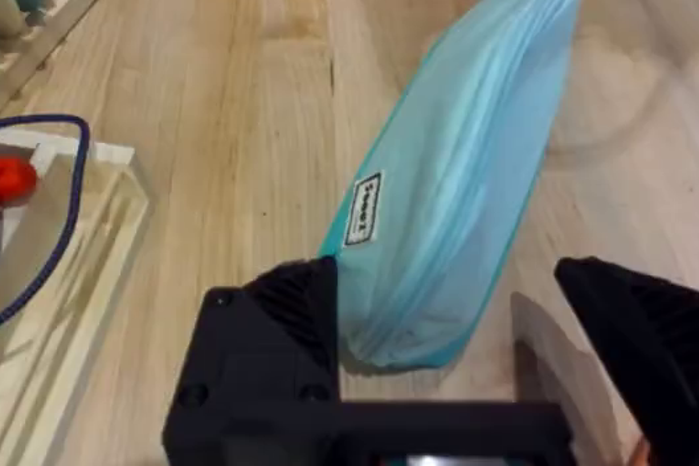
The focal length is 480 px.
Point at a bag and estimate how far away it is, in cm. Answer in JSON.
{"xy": [424, 227], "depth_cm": 15.7}
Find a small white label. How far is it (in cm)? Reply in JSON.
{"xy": [362, 227], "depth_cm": 20.3}
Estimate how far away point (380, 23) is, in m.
0.335
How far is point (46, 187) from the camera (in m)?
0.213
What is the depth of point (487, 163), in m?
0.170
